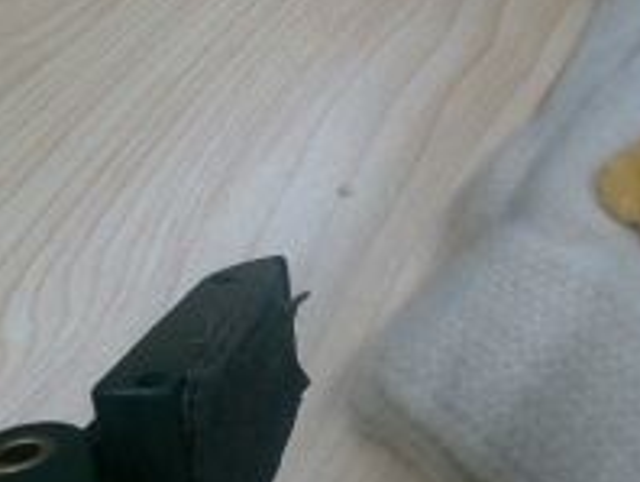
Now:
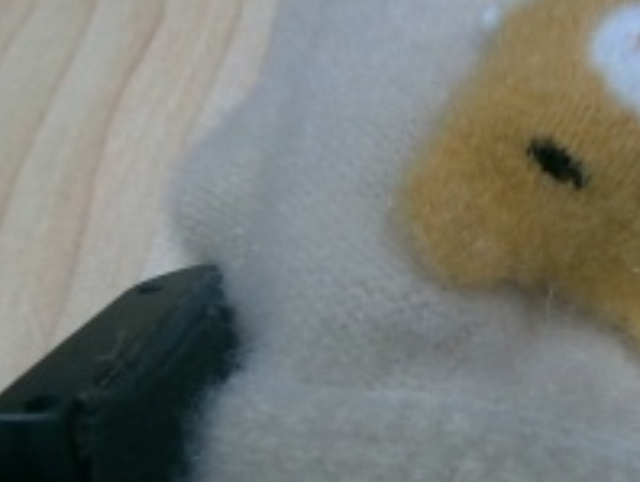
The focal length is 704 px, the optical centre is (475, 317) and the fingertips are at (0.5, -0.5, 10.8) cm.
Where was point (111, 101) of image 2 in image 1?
[451, 85]
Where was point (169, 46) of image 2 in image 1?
[490, 66]
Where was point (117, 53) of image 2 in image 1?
[460, 57]
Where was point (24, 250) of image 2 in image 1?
[388, 149]
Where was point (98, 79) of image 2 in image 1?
[446, 68]
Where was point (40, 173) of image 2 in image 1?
[405, 109]
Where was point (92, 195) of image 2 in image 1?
[430, 132]
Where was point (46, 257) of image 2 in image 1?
[401, 156]
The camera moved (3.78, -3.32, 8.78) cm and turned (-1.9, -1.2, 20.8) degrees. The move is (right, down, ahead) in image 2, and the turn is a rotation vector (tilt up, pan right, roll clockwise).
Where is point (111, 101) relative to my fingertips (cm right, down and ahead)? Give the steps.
In image 1: (451, 85)
Lens distortion: small
Corrected for the turn = (451, 85) rotated by (1.9, 1.2, -20.8) degrees = (379, 81)
Parallax in x = 379 - 111 = 268 px
Pixels from centre = 379 - 475 = -96 px
Depth = (focal length × move right - pixels from centre × move ahead) / parallax = (704 × 3.78 - (-96) × 8.78) / 268 = (2661.12 - (-842.88)) / 268 = 3504 / 268 = 13.1 cm
Right of the camera = (x - centre x) × depth / focal length = (111 - 475) × 13.1 / 704 = -6.8 cm
Down from the camera = (y - centre y) × depth / focal length = (101 - 317) × 13.1 / 704 = -4.0 cm
From the fingertips = (right, down, depth) - fingertips = (-6.8, -4.0, 13.1) - (0.5, -0.5, 10.8) = (-7.3, -3.5, 2.3) cm
Between the fingers? no
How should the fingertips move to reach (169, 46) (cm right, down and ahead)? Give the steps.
In image 1: (490, 66)
Lens distortion: small
Corrected for the turn = (490, 66) rotated by (1.9, 1.2, -20.8) degrees = (409, 49)
Parallax in x = 409 - 169 = 240 px
Pixels from centre = 409 - 475 = -66 px
Depth = (focal length × move right - pixels from centre × move ahead) / parallax = (704 × 3.78 - (-66) × 8.78) / 240 = (2661.12 - (-579.48)) / 240 = 3240.6 / 240 = 13.5 cm
Right of the camera = (x - centre x) × depth / focal length = (169 - 475) × 13.5 / 704 = -5.9 cm
Down from the camera = (y - centre y) × depth / focal length = (46 - 317) × 13.5 / 704 = -5.2 cm
From the fingertips = (right, down, depth) - fingertips = (-5.9, -5.2, 13.5) - (0.5, -0.5, 10.8) = (-6.4, -4.7, 2.7) cm
Between the fingers? no
